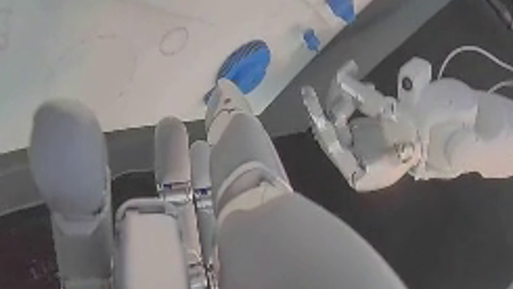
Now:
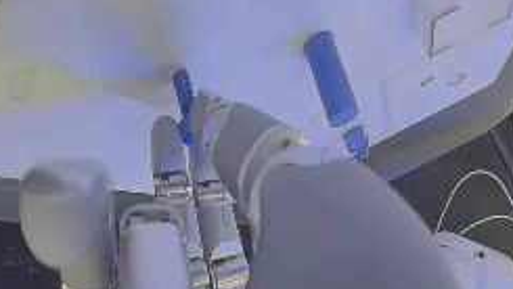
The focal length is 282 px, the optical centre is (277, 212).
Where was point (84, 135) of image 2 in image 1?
[70, 65]
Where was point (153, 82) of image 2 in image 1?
out of view
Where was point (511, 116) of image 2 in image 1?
out of view
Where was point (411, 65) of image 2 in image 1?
out of view
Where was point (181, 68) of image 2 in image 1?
out of view
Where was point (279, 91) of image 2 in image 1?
out of view
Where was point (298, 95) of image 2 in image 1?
out of view
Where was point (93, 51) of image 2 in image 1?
out of view
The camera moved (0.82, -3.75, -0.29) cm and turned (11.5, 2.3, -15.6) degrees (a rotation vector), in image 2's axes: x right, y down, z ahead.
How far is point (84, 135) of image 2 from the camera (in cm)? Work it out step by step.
Same point in image 1: (70, 65)
Lens distortion: too large to triangulate
Estimated depth ≈ 14.9 cm
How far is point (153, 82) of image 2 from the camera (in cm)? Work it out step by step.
Same point in image 1: out of view, so can't triangulate
Estimated depth ≈ 12.7 cm
